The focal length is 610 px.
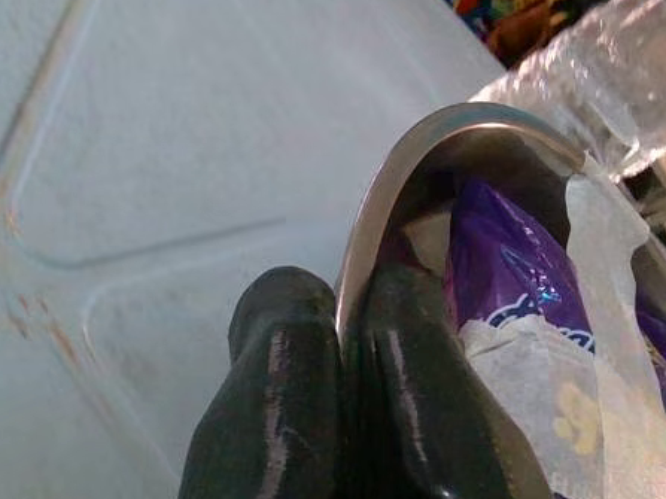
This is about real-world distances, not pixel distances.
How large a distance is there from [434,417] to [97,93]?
0.110 metres

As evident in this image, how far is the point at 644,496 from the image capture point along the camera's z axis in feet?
0.381

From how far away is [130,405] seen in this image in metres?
0.101

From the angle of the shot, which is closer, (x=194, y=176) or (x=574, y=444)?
(x=574, y=444)

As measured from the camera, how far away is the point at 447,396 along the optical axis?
0.217 ft

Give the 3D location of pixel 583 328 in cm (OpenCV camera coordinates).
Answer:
(4.8, 1.5, 12.0)

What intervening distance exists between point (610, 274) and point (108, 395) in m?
0.108

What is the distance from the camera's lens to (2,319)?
0.301 feet

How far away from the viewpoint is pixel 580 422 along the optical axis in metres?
0.117

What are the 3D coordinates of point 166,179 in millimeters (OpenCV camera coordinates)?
(-38, -16, 137)

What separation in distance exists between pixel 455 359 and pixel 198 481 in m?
0.031

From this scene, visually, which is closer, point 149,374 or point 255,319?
point 255,319

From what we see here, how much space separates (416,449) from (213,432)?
0.022 meters

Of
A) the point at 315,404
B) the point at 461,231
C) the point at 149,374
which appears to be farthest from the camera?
the point at 461,231

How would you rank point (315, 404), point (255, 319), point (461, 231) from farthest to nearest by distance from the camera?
point (461, 231)
point (255, 319)
point (315, 404)

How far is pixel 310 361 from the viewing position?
0.064 meters

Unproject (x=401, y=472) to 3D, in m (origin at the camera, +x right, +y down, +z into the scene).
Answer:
(0.007, 0.022, 0.061)

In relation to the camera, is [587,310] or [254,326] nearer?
[254,326]

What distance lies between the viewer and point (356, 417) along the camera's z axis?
0.068m

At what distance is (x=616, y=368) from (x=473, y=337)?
0.039 metres

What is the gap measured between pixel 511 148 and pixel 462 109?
0.085 feet

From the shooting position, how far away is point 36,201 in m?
0.107

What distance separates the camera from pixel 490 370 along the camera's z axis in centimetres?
10.8
